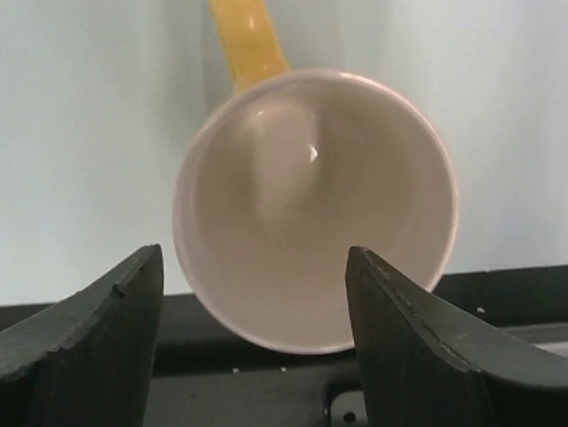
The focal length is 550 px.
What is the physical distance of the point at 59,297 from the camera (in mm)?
259

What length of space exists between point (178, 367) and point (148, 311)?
0.152 m

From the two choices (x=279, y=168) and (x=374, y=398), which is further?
(x=279, y=168)

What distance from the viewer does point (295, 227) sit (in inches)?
9.48

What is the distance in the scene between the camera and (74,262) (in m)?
0.255

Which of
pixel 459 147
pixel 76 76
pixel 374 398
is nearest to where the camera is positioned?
pixel 374 398

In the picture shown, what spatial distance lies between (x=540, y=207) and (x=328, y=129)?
0.116 m

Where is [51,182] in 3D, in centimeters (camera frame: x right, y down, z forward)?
(-10.7, -1.5, 24.4)

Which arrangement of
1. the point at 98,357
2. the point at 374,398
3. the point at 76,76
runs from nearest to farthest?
the point at 98,357 < the point at 374,398 < the point at 76,76

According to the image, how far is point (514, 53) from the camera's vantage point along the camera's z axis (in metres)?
0.251

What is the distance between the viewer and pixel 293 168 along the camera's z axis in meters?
0.246

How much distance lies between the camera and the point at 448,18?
9.59 inches

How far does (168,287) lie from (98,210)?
0.050 metres

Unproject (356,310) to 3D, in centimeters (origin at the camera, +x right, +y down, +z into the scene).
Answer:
(1.8, 2.5, 14.3)

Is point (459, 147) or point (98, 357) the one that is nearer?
point (98, 357)

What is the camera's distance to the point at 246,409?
0.913 feet

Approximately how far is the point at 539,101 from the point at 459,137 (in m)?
0.041

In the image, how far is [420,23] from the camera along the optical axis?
9.56 inches

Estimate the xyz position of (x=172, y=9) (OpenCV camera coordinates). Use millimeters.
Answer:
(-49, -89, 230)

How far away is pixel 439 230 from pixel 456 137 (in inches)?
4.27

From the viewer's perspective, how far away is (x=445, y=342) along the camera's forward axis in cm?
8.6

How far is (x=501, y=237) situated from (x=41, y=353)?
0.242 metres

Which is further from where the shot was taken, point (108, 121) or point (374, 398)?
point (108, 121)
